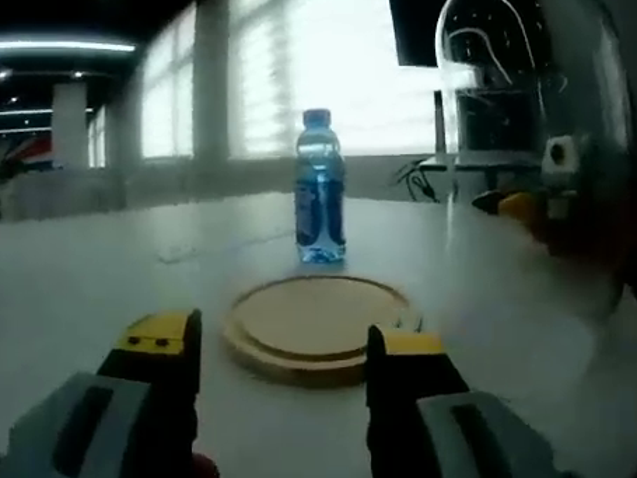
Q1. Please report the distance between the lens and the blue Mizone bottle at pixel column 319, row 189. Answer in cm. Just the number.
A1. 39.5

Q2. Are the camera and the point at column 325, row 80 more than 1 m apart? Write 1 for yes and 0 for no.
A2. 1

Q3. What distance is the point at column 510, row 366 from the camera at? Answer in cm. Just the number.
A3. 17.3

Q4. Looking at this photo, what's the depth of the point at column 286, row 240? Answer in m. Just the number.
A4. 0.585

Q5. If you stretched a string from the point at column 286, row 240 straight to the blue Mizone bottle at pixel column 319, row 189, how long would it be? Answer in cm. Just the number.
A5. 21.3

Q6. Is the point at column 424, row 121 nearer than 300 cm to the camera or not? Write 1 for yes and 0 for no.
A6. 1

